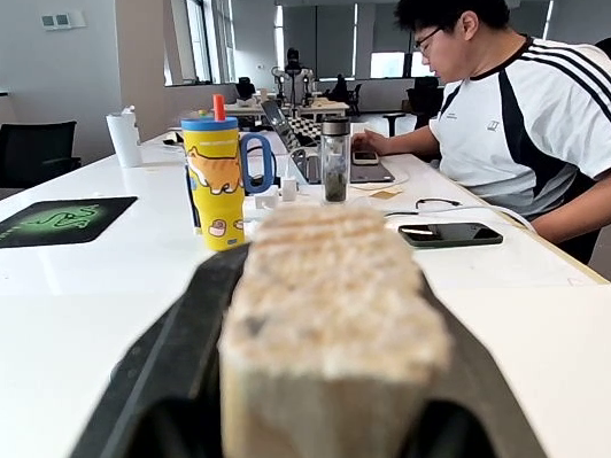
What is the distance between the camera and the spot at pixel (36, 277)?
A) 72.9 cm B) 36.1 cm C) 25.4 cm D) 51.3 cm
D
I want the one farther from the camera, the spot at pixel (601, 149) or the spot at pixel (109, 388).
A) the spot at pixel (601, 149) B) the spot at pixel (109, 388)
A
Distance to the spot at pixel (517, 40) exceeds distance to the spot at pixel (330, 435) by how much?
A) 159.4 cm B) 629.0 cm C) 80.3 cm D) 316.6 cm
C
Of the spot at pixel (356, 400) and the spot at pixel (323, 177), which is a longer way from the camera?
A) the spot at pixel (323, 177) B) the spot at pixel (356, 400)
A
